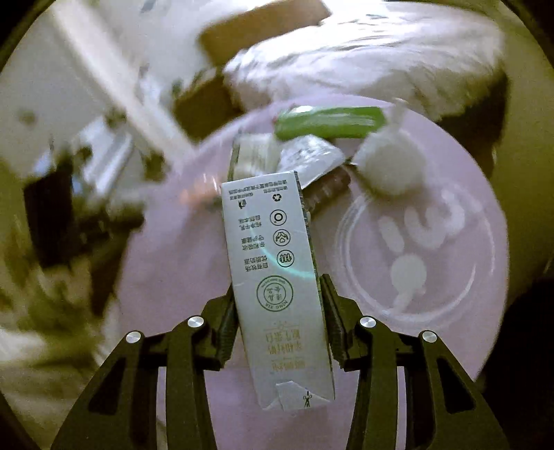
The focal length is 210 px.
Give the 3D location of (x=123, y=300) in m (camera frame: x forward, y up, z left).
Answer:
(0.306, -0.133, 0.293)

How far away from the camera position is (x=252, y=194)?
10.6 centimetres

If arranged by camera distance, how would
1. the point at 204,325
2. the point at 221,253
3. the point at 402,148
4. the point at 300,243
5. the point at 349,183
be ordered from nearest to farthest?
the point at 204,325 → the point at 300,243 → the point at 402,148 → the point at 349,183 → the point at 221,253

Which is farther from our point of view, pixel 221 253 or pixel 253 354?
pixel 221 253

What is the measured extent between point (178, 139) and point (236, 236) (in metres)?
1.577

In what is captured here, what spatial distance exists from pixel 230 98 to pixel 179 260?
2018 millimetres

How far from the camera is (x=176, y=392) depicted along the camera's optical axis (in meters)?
0.041

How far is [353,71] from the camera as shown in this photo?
524 mm

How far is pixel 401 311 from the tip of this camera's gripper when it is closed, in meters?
0.115

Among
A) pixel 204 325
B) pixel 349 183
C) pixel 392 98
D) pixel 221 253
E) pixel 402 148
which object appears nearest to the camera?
pixel 204 325

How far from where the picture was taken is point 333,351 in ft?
0.256

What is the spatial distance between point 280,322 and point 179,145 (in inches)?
60.08

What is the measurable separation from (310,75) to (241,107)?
56.92 inches

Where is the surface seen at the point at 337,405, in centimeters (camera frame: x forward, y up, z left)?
(13.4, -15.1, -4.9)

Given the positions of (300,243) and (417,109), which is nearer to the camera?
(300,243)

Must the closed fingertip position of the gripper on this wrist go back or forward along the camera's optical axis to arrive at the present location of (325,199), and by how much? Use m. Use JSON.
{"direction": "forward", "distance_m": 0.102}

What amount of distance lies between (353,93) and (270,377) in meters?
0.602

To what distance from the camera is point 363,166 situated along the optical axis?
20.3 cm

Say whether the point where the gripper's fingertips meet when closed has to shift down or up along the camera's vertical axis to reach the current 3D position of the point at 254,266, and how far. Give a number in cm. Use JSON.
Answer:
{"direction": "up", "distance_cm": 2.0}

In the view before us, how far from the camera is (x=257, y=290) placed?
9.6 centimetres

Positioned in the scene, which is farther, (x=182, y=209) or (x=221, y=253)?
(x=182, y=209)

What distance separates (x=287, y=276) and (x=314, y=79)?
2.336 feet

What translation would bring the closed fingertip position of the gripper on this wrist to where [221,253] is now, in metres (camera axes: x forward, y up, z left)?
(0.142, 0.006, 0.077)

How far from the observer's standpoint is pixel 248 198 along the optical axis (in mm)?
105

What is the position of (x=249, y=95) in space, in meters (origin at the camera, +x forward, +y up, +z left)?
(1.217, 0.905, 0.203)

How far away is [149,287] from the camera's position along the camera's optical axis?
0.294 m

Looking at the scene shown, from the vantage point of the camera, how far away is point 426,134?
23.6cm
